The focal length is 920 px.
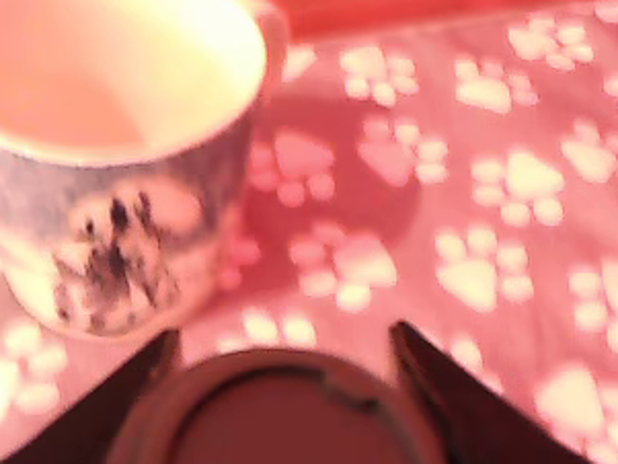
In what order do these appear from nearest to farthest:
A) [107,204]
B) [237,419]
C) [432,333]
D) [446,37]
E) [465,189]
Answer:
1. [237,419]
2. [107,204]
3. [432,333]
4. [465,189]
5. [446,37]

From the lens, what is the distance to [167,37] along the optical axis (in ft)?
0.874

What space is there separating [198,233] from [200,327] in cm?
4.2

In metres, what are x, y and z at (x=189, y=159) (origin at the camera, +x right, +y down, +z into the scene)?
(-0.028, -0.017, 0.214)

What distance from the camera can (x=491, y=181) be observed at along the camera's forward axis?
324 millimetres

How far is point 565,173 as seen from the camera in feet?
1.079

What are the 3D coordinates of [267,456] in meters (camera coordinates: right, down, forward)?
(-0.004, 0.021, 0.089)

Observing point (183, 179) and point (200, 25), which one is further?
point (200, 25)

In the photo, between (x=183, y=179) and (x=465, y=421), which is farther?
(x=183, y=179)

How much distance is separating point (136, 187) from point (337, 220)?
10.3 centimetres

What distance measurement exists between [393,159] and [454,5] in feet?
0.347

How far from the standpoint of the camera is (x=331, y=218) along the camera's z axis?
30.5 cm

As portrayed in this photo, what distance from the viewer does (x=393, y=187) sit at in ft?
1.040

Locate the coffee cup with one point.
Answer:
[103, 136]

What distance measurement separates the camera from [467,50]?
1.217 ft

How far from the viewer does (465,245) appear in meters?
0.304

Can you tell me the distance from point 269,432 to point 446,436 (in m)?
0.018

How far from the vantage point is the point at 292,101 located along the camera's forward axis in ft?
1.118
